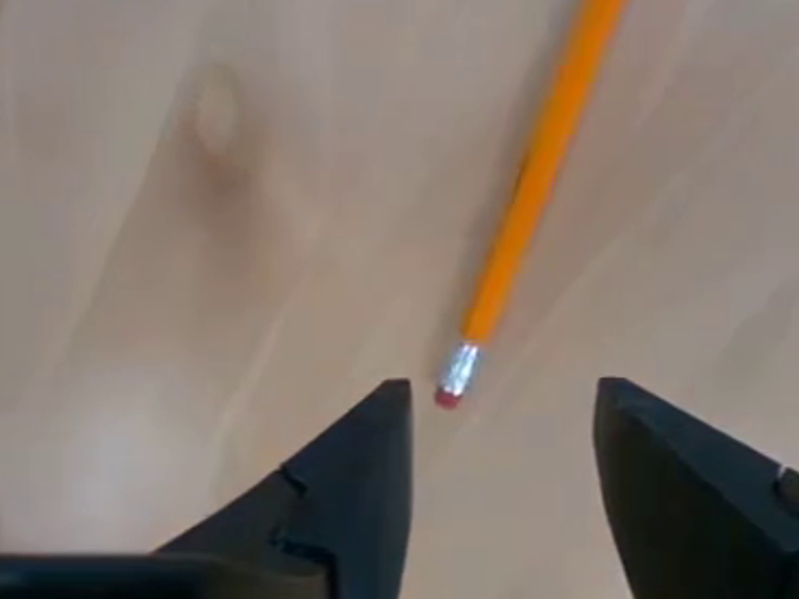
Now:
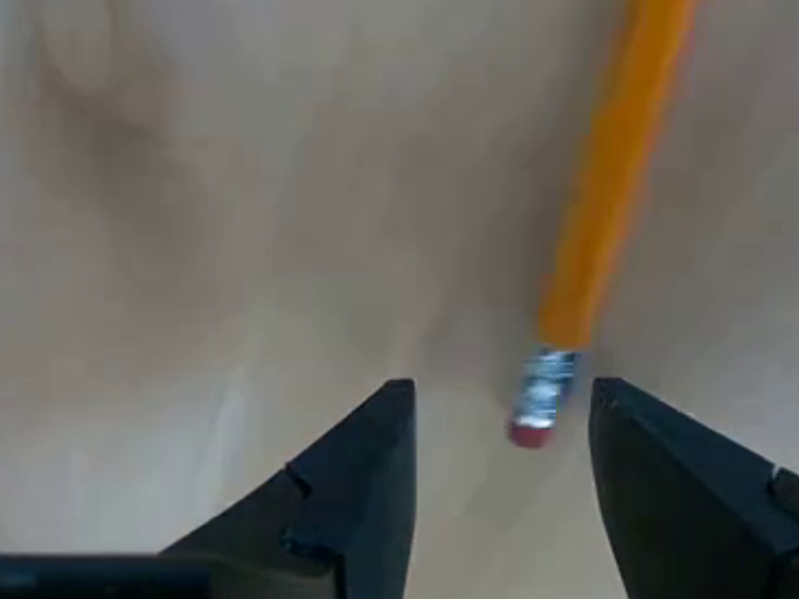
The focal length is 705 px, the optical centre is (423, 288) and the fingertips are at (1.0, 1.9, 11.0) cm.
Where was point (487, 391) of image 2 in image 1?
[423, 369]
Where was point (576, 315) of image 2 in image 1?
[486, 323]
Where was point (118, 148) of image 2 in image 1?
[225, 193]
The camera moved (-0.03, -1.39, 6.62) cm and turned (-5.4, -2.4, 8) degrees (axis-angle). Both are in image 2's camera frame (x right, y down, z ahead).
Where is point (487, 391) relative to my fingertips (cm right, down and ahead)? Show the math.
Match in image 1: (423, 369)
Lens distortion: small
Corrected for the turn = (423, 369) rotated by (5.4, 2.4, -8) degrees = (459, 300)
Parallax in y = 300 - 391 = -91 px
Pixels from centre = 300 - 288 = 12 px
Depth = (focal length · move down - pixels from centre · move ahead) / parallax = (705 · (-1.39) - 12 · 6.62) / (-91) = (-979.95 - 79.44) / (-91) = -1059.39 / (-91) = 11.6 cm
Right of the camera = (x - centre x) · depth / focal length = (487 - 423) · 11.6 / 705 = 1.1 cm
Down from the camera = (y - centre y) · depth / focal length = (391 - 288) · 11.6 / 705 = 1.7 cm
From the fingertips = (right, down, depth) - fingertips = (1.1, 1.7, 11.6) - (1.0, 1.9, 11.0) = (0.1, -0.2, 0.6) cm
Is that point where the fingertips would close? maybe
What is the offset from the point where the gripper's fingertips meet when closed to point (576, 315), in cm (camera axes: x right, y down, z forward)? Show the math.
Match in image 1: (486, 323)
Lens distortion: small
Corrected for the turn = (486, 323) rotated by (5.4, 2.4, -8) degrees = (515, 245)
Parallax in y = 245 - 315 = -70 px
Pixels from centre = 245 - 288 = -43 px
Depth = (focal length · move down - pixels from centre · move ahead) / parallax = (705 · (-1.39) - (-43) · 6.62) / (-70) = (-979.95 - (-284.66)) / (-70) = -695.29 / (-70) = 9.9 cm
Right of the camera = (x - centre x) · depth / focal length = (576 - 423) · 9.9 / 705 = 2.1 cm
Down from the camera = (y - centre y) · depth / focal length = (315 - 288) · 9.9 / 705 = 0.4 cm
From the fingertips = (right, down, depth) - fingertips = (2.1, 0.4, 9.9) - (1.0, 1.9, 11.0) = (1.1, -1.5, -1.1) cm
Is that point where the fingertips would close? maybe
